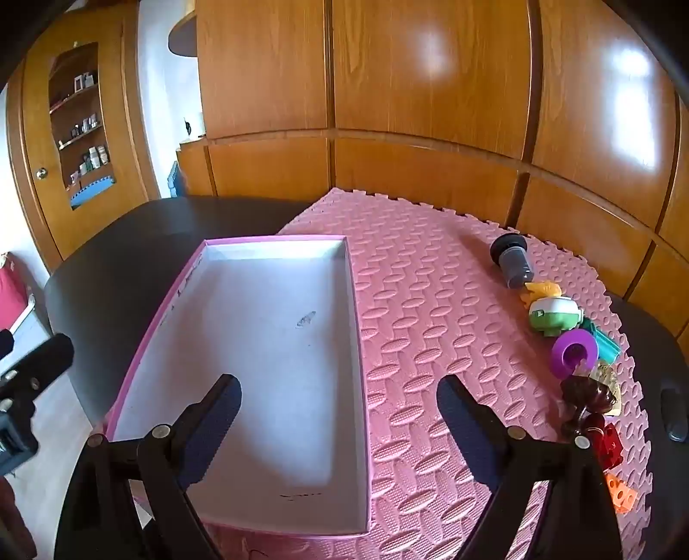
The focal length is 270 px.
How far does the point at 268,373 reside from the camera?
0.674 feet

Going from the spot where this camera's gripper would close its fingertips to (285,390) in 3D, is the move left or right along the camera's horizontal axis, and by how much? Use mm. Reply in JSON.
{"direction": "left", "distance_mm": 42}

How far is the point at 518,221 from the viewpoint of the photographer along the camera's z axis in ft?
1.347

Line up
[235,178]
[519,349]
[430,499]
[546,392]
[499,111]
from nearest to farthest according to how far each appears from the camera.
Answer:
[430,499]
[546,392]
[519,349]
[499,111]
[235,178]

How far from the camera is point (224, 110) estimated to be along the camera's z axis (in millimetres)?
489

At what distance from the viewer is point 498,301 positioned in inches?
10.90

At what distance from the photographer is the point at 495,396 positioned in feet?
0.623

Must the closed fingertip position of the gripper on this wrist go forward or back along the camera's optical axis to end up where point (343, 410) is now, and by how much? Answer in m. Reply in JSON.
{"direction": "forward", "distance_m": 0.054}

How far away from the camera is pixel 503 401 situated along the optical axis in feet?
0.608

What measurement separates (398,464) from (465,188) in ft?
1.523

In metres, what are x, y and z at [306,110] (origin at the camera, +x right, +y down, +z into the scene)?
(-0.066, -0.389, 0.438)

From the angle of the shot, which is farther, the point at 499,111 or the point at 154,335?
the point at 499,111

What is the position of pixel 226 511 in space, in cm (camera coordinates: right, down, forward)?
(-7.4, 13.8, 12.1)

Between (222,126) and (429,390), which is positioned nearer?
(429,390)

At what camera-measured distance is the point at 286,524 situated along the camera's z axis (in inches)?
4.71

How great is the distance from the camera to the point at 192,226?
0.508m

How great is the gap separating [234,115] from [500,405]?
0.733 metres

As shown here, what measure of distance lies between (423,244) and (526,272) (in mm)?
152

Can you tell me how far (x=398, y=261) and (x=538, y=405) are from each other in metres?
0.235

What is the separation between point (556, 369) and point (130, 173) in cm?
219.5

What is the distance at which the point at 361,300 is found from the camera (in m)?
0.276

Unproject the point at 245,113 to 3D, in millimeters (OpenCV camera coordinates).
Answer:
(-218, -440, 479)

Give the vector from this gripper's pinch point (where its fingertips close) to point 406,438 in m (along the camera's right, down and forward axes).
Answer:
(0.048, 0.064, 0.041)

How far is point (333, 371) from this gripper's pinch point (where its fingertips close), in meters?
0.082

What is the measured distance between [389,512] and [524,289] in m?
0.299

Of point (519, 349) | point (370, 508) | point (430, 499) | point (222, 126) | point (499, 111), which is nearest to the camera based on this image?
point (370, 508)

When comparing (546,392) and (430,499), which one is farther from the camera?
(546,392)
